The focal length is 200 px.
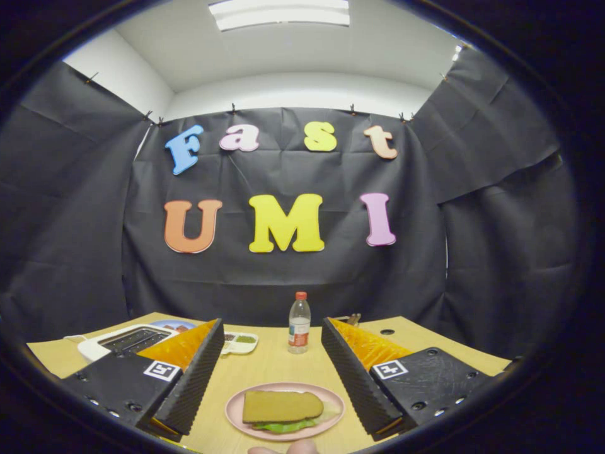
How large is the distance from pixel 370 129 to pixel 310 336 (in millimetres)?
1352

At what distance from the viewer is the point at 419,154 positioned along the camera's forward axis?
3.540 feet

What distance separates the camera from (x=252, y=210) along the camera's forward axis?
98.1cm

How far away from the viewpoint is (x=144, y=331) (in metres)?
0.43

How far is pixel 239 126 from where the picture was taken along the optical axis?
1068 mm

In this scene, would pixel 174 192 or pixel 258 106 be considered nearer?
pixel 174 192

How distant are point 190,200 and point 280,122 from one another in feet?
2.48

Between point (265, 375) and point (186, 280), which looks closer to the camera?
point (265, 375)

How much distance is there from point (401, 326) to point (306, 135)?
1.21m

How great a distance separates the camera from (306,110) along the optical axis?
1.13 metres

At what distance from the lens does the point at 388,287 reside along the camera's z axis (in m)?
0.96

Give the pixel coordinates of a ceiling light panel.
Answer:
(280,12)

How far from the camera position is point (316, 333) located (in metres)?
0.65

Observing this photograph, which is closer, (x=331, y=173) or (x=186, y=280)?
(x=186, y=280)

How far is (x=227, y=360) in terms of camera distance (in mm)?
420

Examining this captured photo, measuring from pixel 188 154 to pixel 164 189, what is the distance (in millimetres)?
283

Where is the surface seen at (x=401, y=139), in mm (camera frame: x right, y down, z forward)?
(681, -670, 1121)

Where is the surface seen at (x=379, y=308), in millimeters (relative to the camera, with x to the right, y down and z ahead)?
(418, 487, 940)
